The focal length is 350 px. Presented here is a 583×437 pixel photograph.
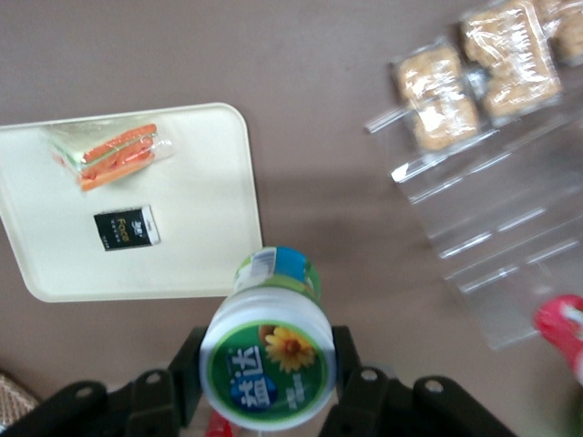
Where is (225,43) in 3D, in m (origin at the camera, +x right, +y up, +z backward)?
(-0.084, 0.212, -0.420)

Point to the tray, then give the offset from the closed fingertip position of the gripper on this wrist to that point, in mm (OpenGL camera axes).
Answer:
(214,273), offset (-109, -27, -361)

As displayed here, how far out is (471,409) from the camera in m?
0.088

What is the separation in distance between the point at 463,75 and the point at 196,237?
39.2cm

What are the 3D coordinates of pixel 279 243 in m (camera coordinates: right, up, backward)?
(-0.023, -0.034, -0.493)

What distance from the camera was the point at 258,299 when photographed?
140 mm

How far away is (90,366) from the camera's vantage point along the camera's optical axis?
597 mm

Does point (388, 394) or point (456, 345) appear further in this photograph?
point (456, 345)

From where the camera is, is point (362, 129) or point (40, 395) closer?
point (362, 129)

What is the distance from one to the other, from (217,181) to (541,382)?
1.843 feet

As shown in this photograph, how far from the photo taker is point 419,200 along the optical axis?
454 mm

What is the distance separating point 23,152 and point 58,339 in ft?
1.025

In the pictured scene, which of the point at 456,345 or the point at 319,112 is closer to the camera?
the point at 319,112

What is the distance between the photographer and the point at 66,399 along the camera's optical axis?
0.313 ft

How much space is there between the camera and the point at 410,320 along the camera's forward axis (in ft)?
1.676

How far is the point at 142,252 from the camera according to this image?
516 mm

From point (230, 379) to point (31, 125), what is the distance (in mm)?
510

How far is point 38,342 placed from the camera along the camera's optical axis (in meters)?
0.591
